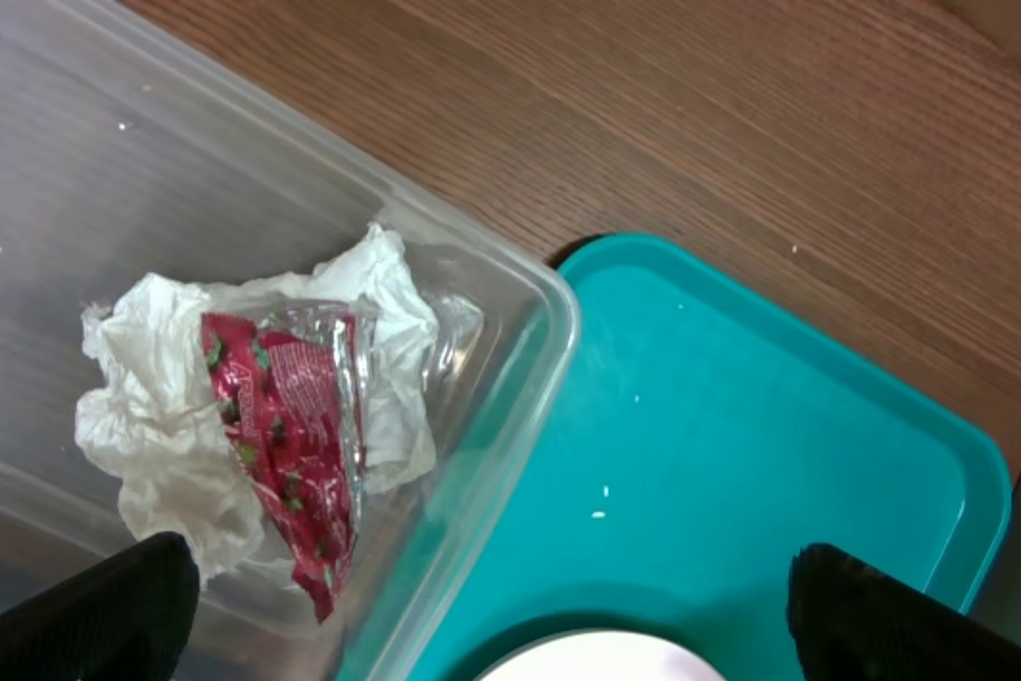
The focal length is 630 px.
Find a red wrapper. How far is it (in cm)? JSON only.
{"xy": [286, 363], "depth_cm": 23.7}
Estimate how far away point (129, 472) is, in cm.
24.8
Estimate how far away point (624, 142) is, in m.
0.32
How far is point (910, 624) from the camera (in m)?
0.07
